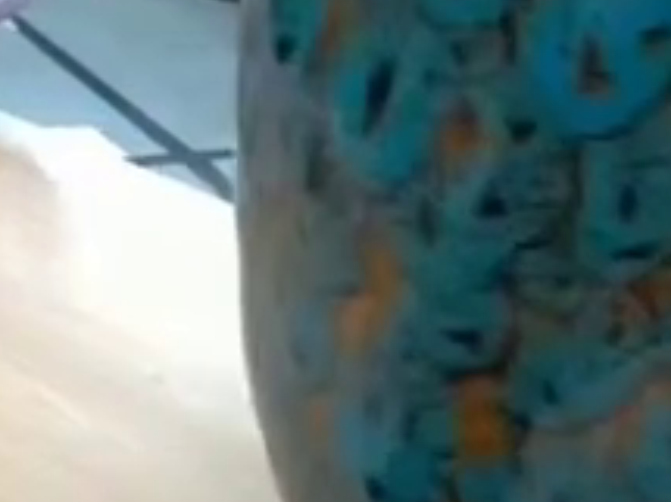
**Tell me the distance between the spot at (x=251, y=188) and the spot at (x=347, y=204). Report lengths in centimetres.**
1.9

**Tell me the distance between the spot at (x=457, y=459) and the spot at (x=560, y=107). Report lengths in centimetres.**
3.7

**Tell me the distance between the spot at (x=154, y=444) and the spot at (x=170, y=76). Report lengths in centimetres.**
336.0

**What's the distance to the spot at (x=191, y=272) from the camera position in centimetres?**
25.8

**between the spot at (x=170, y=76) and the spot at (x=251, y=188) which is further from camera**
spot at (x=170, y=76)

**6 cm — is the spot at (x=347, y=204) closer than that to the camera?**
no

